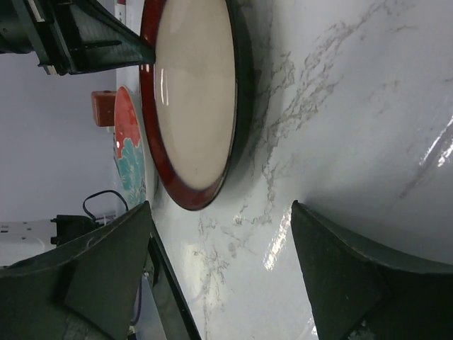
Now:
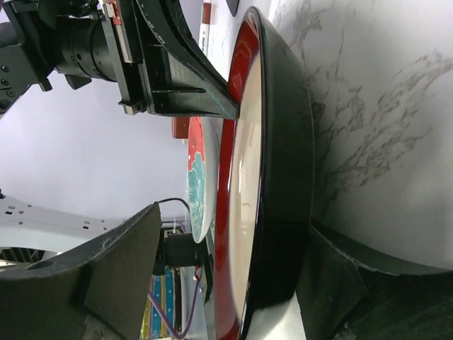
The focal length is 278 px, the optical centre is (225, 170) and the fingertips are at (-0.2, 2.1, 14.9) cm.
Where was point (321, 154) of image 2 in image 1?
[262, 112]
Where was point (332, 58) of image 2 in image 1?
[264, 31]
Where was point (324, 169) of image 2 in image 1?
[265, 124]
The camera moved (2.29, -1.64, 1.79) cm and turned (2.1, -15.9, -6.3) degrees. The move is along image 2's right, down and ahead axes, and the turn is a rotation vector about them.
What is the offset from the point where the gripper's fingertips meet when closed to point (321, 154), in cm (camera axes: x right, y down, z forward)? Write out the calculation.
Match in image 1: (262, 112)
Lens distortion: small
With the camera's turn undone = (262, 112) rotated by (-2.1, 15.9, 6.3) degrees = (351, 127)
Disparity in x = 351 - 321 = 30 px
Pixels from centre = 351 - 225 = 126 px
Depth = (focal length * move right - pixels from centre * move ahead) / disparity = (278 * 2.29 - 126 * 1.79) / 30 = (636.62 - 225.54) / 30 = 411.08 / 30 = 13.7 cm
Right of the camera = (x - centre x) * depth / focal length = (321 - 225) * 13.7 / 278 = 4.7 cm
Down from the camera = (y - centre y) * depth / focal length = (154 - 170) * 13.7 / 278 = -0.8 cm
From the fingertips = (right, down, depth) - fingertips = (4.7, -0.8, 13.7) - (-0.2, 2.1, 14.9) = (4.9, -2.9, -1.2) cm
Between the fingers? no
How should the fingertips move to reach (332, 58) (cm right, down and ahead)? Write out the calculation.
Match in image 1: (264, 31)
Lens distortion: small
With the camera's turn undone = (264, 31) rotated by (-2.1, 15.9, 6.3) degrees = (363, 42)
Disparity in x = 363 - 332 = 31 px
Pixels from centre = 363 - 225 = 138 px
Depth = (focal length * move right - pixels from centre * move ahead) / disparity = (278 * 2.29 - 138 * 1.79) / 31 = (636.62 - 247.02) / 31 = 389.6 / 31 = 12.6 cm
Right of the camera = (x - centre x) * depth / focal length = (332 - 225) * 12.6 / 278 = 4.8 cm
Down from the camera = (y - centre y) * depth / focal length = (58 - 170) * 12.6 / 278 = -5.1 cm
From the fingertips = (right, down, depth) - fingertips = (4.8, -5.1, 12.6) - (-0.2, 2.1, 14.9) = (5.0, -7.2, -2.3) cm
Between the fingers? no
